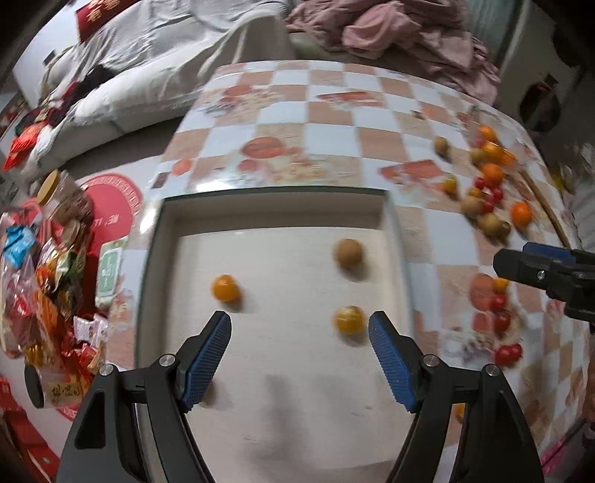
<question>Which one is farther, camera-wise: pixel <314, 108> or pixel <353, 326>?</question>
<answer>Pixel <314, 108>.</answer>
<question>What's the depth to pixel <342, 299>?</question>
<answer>0.183 metres.</answer>
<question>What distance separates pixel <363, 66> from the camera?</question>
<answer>0.341 metres.</answer>
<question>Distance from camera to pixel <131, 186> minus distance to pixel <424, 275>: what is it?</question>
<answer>0.297 metres.</answer>
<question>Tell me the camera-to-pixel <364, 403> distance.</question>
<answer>0.149 metres.</answer>
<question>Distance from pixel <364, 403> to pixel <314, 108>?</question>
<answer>0.357 metres.</answer>
